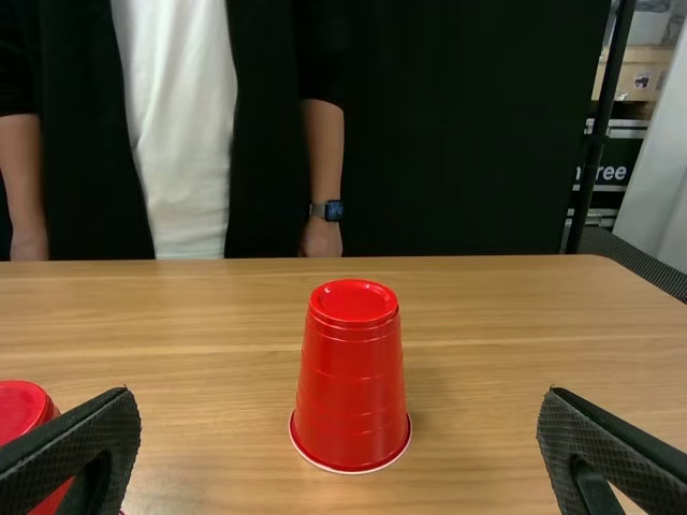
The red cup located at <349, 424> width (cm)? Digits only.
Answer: 7.3
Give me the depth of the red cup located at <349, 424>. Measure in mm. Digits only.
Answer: 283
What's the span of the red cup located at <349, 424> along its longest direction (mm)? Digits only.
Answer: 137
